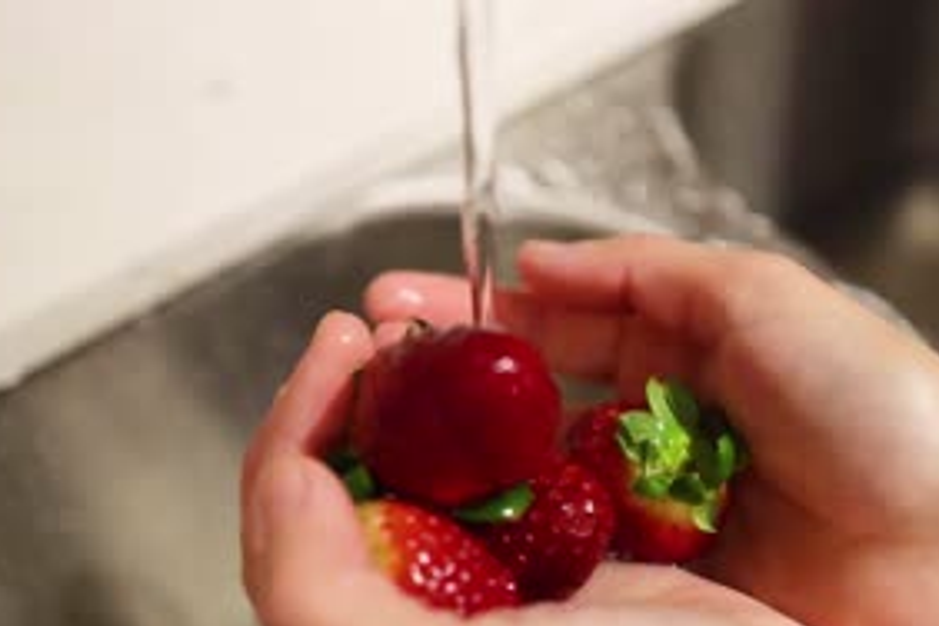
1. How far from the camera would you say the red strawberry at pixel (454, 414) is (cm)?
About 38.8 cm.
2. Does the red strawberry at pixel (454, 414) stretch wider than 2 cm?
Yes.
